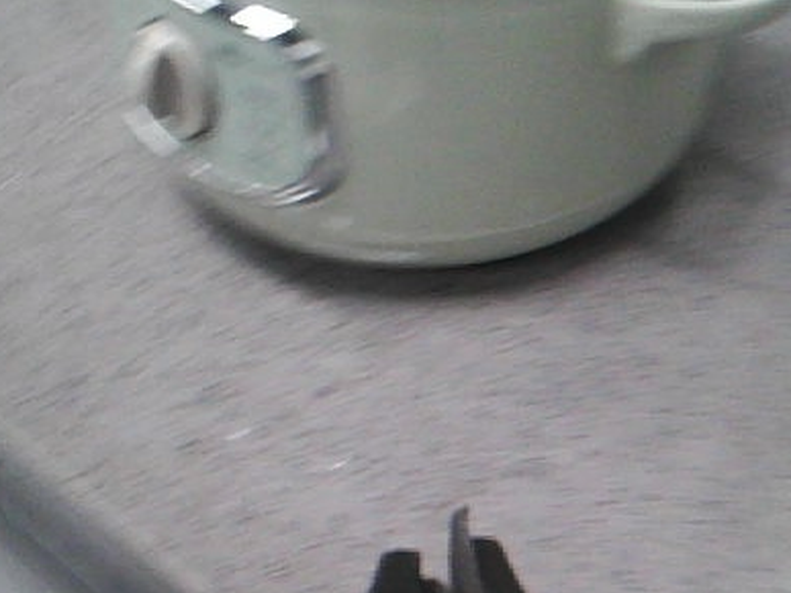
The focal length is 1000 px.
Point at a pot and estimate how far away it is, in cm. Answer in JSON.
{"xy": [375, 97], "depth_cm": 32.5}
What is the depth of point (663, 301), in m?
0.399
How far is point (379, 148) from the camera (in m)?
0.340
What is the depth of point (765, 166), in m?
0.455
